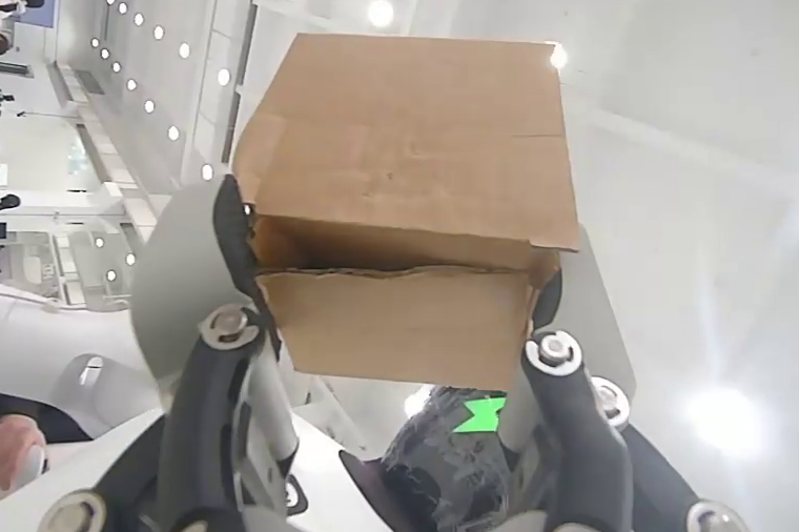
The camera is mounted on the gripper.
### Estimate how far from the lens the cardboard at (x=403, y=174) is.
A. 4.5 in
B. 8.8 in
A.

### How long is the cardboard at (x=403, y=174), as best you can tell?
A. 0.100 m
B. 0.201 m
A.

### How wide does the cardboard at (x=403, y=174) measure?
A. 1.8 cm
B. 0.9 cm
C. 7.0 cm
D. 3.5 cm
C.

